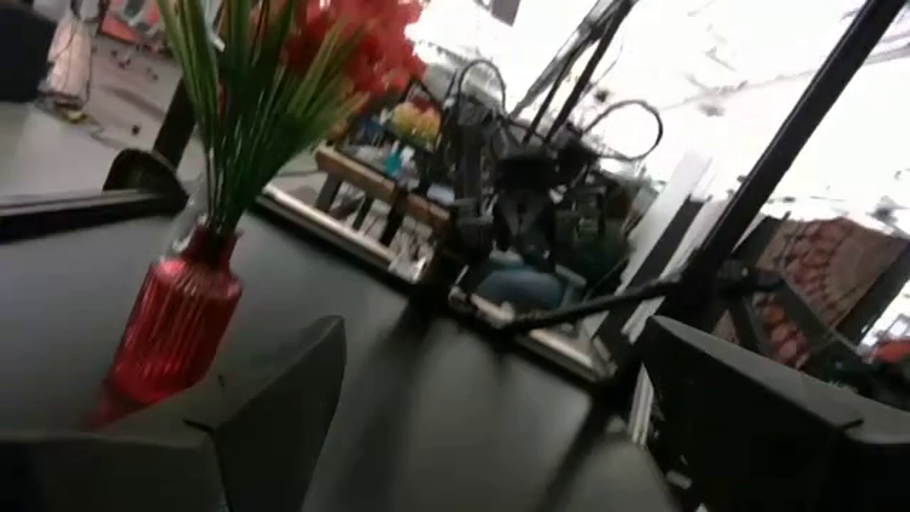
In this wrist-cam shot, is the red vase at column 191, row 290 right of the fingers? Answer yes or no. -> No
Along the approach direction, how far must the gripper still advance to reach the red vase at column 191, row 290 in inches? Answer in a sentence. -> The fingertips would draw even with the red vase at column 191, row 290 after a forward move of 6.7 in.
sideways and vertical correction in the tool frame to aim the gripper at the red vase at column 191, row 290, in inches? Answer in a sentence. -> The in-plane displacement from the gripper axis to the red vase at column 191, row 290 amounts to 7.1 in to the left and 2.5 in down.
